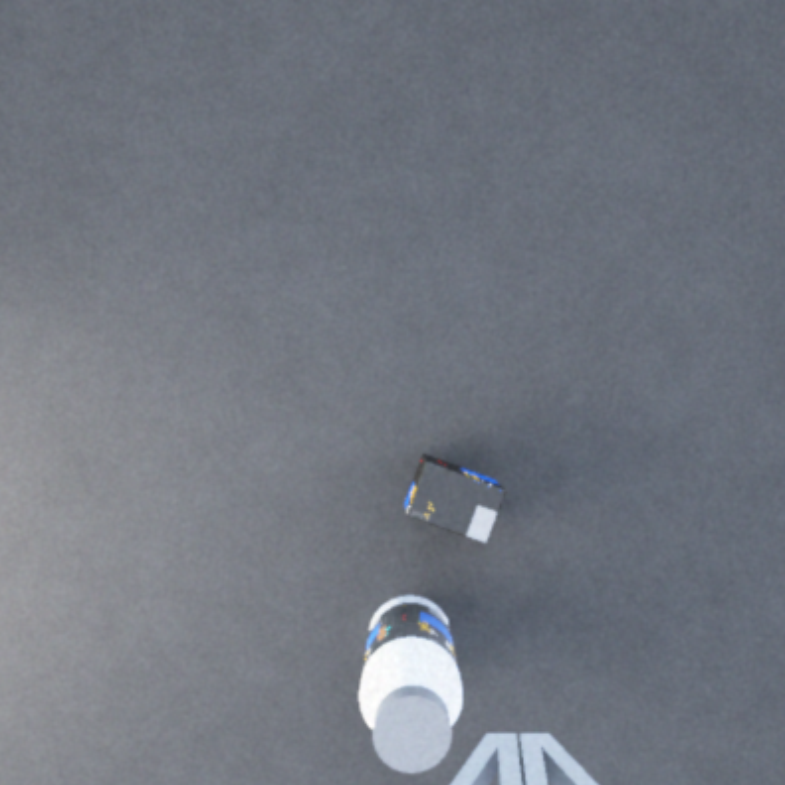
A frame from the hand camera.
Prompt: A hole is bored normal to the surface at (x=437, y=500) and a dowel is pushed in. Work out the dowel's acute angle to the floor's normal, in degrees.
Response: roughly 0 degrees

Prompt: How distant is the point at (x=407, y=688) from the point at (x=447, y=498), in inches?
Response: roughly 3.6 inches

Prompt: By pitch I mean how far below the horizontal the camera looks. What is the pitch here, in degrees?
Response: roughly 89 degrees

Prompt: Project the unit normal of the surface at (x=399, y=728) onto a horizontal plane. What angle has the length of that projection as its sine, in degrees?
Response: roughly 0 degrees

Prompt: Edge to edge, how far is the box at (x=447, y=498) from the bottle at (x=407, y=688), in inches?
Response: roughly 1.9 inches

